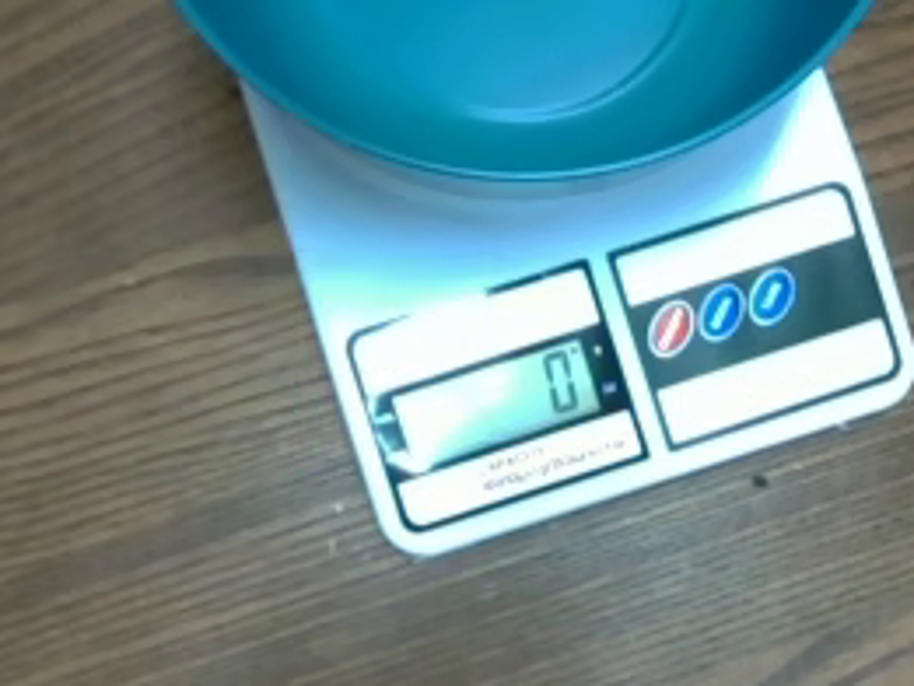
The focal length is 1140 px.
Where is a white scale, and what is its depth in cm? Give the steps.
Position in the image: (600, 330)
Edges: (320, 330), (859, 165)
Size in the image = √((859 - 320)² + (330 - 165)²) = 564 px
Actual size ≈ 15.1 cm
Distance = focal length · actual size / size in the image = 1140 · 15.1 / 564 = 30.5 cm
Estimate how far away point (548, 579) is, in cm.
31.5
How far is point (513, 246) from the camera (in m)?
0.302
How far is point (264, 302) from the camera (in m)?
0.322
